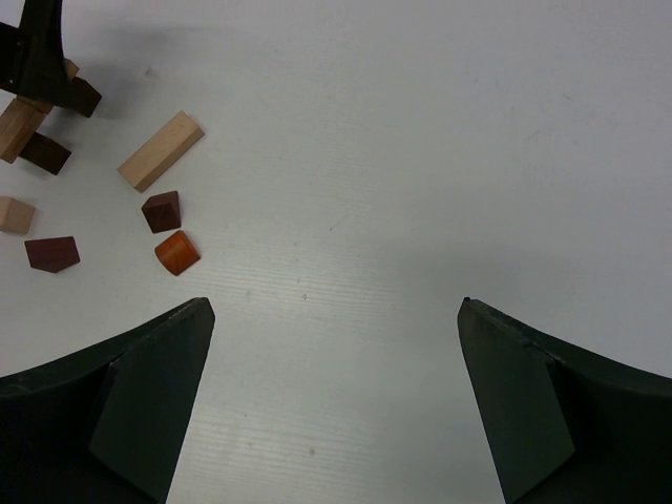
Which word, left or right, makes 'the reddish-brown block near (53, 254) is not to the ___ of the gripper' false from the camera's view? left
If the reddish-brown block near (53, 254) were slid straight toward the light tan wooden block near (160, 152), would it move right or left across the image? right
